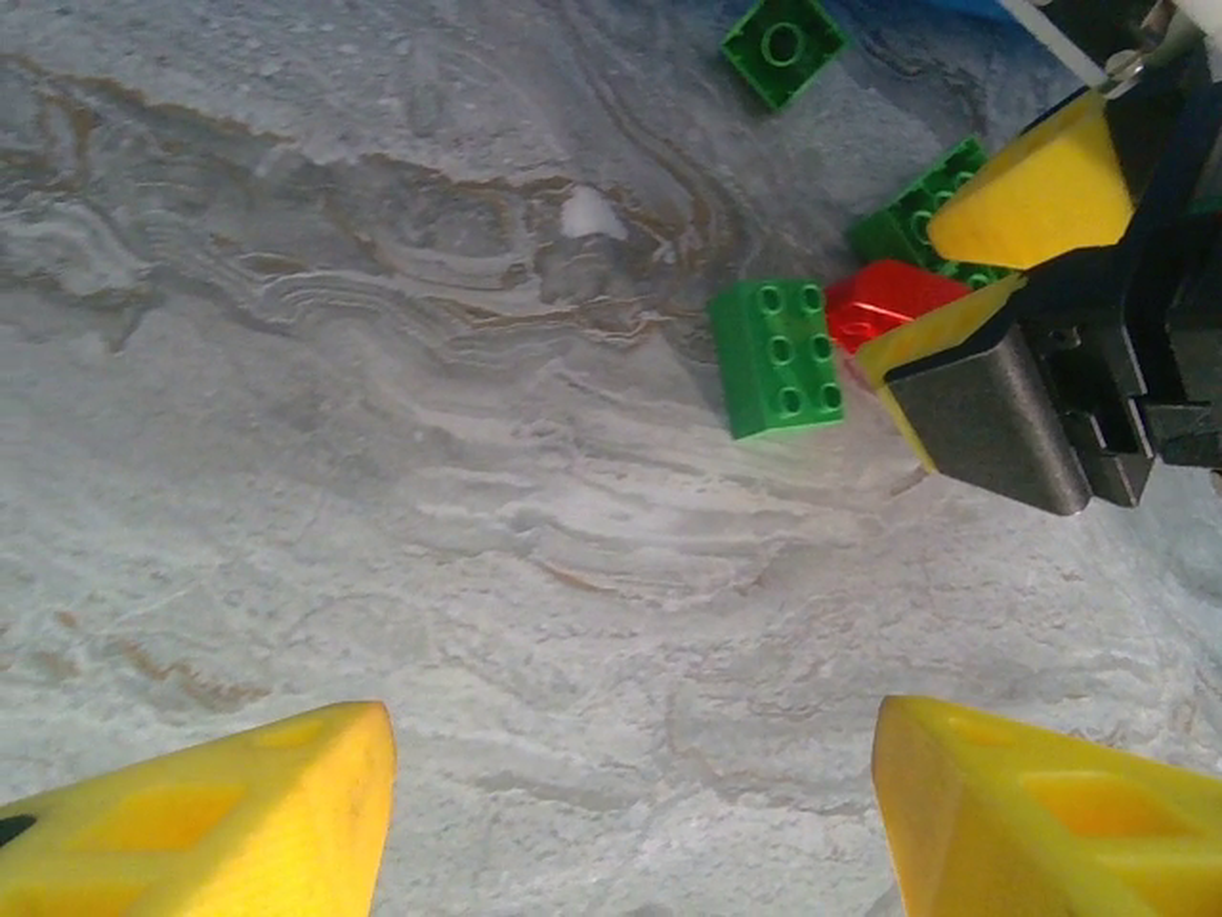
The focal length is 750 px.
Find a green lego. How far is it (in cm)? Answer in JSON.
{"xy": [770, 323], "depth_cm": 23.4}
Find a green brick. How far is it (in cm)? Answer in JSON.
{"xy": [898, 230], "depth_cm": 25.9}
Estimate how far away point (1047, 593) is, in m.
0.296
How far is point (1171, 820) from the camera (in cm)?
6.3
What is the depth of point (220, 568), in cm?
17.9
